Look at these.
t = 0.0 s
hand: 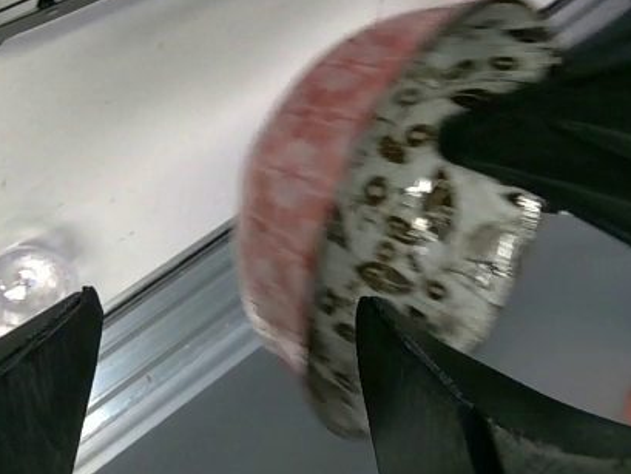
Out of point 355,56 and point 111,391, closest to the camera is point 355,56.
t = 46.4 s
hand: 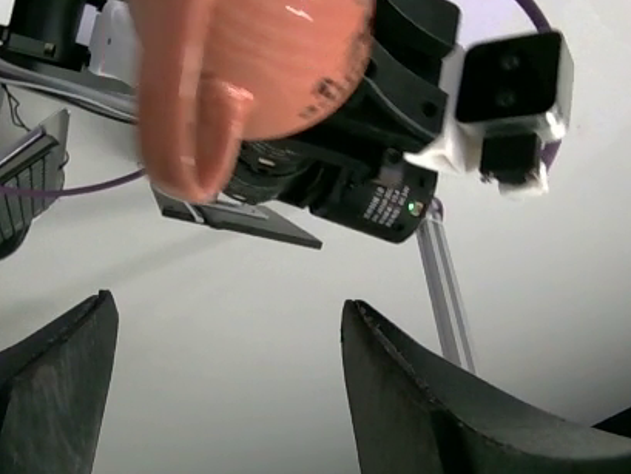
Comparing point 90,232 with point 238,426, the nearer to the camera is point 90,232.
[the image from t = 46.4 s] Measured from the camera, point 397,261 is 1276 mm away.
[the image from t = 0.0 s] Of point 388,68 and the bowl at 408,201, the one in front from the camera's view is point 388,68.
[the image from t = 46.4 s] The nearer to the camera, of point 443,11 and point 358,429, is point 358,429.
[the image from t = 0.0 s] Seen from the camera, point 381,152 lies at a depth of 191 mm.
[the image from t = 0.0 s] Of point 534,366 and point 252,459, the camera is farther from point 534,366.
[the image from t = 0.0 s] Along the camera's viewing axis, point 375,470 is 566 mm out.
